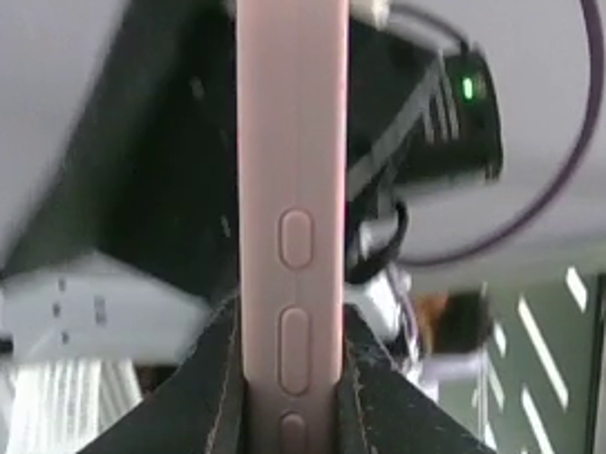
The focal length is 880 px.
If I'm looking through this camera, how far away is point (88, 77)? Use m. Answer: Close to 0.788 m.
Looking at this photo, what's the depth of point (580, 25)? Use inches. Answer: I'd say 31.2 in.
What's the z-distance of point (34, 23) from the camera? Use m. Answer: It's about 0.755 m away.
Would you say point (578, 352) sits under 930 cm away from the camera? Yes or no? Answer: yes
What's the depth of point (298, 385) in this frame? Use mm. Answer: I'd estimate 103 mm.
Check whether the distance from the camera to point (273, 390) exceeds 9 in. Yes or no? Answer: no
